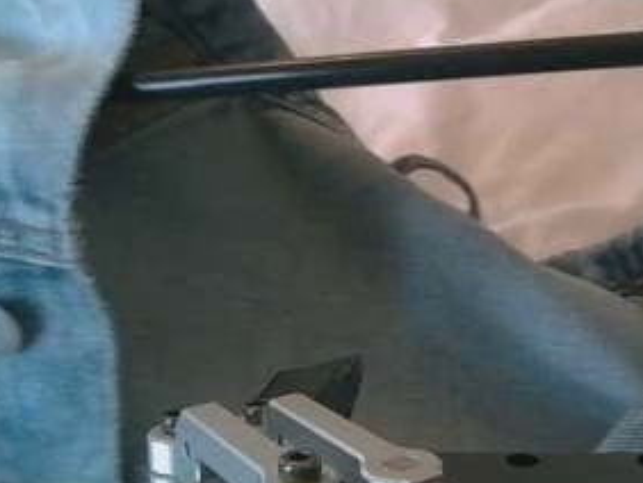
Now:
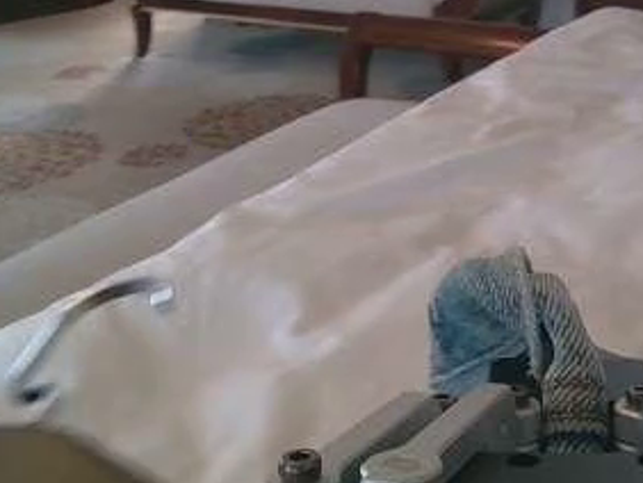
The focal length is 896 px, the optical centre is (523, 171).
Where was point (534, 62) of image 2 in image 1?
out of view
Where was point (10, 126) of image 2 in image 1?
out of view
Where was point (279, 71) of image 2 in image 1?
out of view
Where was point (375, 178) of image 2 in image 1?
out of view
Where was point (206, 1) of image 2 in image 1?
out of view
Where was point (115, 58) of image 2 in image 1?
out of view
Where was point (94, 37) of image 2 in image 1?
out of view
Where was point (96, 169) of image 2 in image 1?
out of view
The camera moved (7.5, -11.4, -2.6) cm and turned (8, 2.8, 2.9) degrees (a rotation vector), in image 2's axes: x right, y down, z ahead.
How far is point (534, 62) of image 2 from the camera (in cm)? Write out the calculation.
Same point in image 1: out of view, so can't triangulate
Estimated depth: about 126.5 cm
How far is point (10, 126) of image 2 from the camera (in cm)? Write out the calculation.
Same point in image 1: out of view, so can't triangulate
Estimated depth: about 296.2 cm
